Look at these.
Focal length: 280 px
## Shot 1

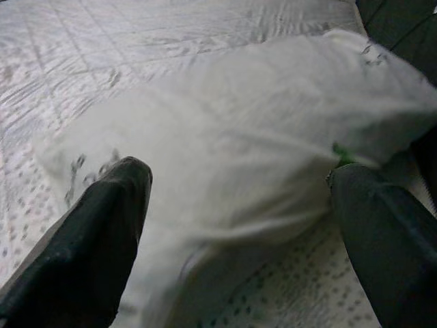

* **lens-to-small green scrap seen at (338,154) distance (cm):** 34.4
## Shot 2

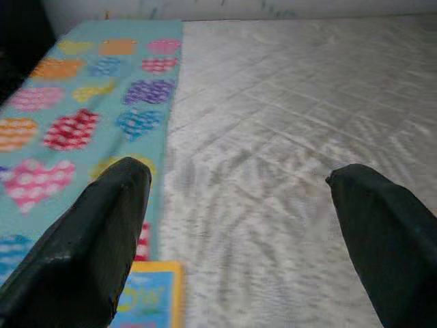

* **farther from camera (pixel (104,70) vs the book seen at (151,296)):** pixel (104,70)
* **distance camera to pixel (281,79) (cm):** 85.6
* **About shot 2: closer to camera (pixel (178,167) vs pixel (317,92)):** pixel (178,167)
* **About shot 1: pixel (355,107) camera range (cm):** 37.4
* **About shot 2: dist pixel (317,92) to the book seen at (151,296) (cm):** 67.7
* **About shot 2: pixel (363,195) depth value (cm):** 8.1
